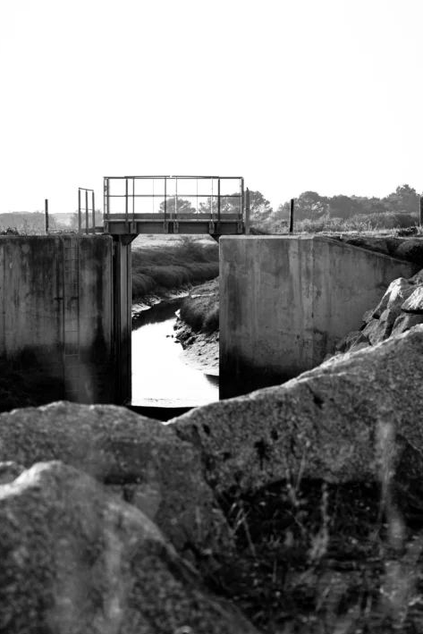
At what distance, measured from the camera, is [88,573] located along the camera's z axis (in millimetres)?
4603

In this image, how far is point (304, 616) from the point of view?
5.13 meters

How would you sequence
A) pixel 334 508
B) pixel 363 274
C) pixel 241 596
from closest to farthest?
pixel 241 596 < pixel 334 508 < pixel 363 274

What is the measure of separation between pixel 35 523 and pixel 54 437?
1.63m

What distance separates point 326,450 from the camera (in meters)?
6.83

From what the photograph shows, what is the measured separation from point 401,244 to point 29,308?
7.72m

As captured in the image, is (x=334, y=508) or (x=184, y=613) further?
(x=334, y=508)

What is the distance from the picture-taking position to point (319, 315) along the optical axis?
19224mm

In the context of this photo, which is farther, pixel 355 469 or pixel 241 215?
pixel 241 215

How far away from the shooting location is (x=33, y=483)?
4786mm

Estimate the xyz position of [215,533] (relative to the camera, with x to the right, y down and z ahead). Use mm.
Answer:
(25, 1285, 5773)

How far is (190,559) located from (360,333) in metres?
12.7

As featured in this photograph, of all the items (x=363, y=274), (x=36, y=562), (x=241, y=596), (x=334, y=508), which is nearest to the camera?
(x=36, y=562)

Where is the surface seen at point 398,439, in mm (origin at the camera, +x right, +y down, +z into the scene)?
(1362, 892, 7113)

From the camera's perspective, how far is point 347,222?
123 ft

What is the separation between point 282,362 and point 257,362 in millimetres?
529

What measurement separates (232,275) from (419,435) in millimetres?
12790

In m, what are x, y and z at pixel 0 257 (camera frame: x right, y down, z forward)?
(-4.34, -1.23, 19.61)

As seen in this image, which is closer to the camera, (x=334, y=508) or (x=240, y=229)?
(x=334, y=508)

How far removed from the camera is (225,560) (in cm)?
564

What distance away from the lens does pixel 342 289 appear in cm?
1919

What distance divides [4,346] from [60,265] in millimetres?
2029

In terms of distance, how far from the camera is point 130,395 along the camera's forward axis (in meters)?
21.9
